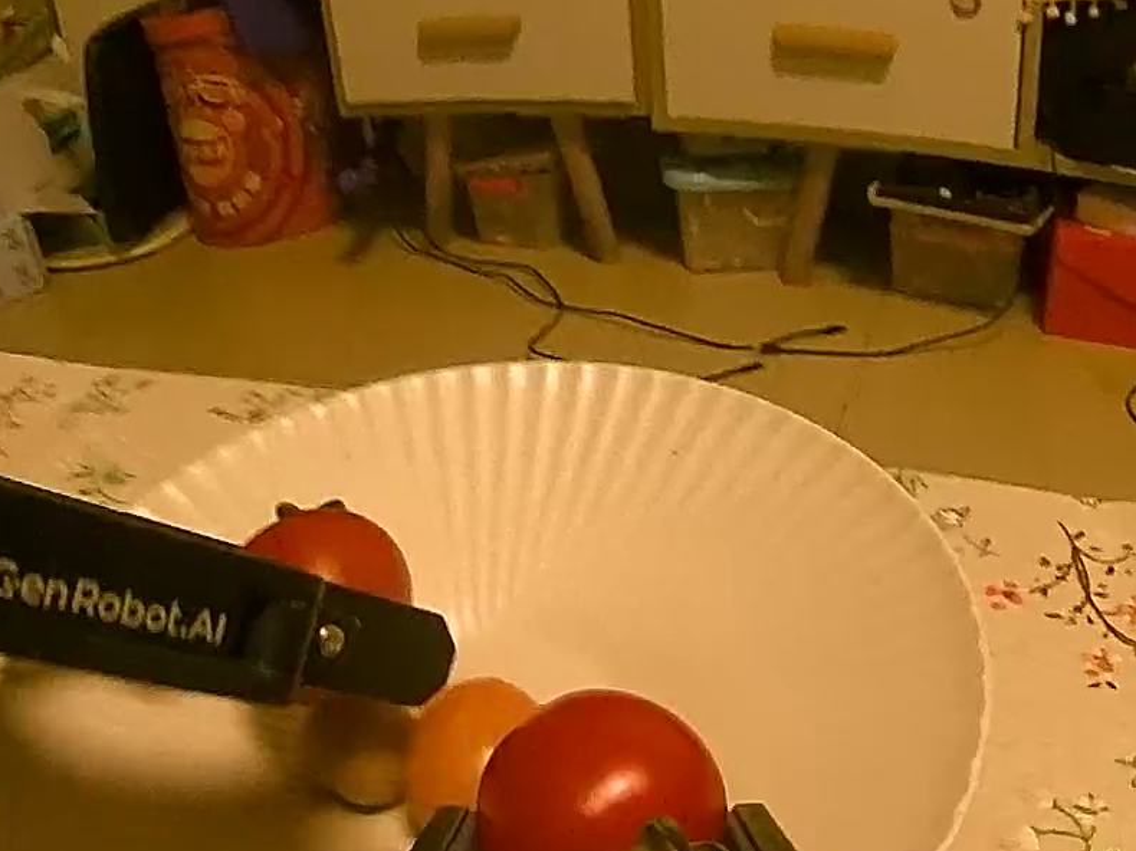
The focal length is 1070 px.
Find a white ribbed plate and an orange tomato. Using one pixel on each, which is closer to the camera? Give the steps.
White ribbed plate: at (667, 538), depth ≈ 26.0 cm
Orange tomato: at (452, 739), depth ≈ 20.4 cm
Compare the depths: 20.4 < 26.0
Closer: orange tomato
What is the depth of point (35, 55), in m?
1.348
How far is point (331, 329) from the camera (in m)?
1.141
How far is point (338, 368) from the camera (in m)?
1.078
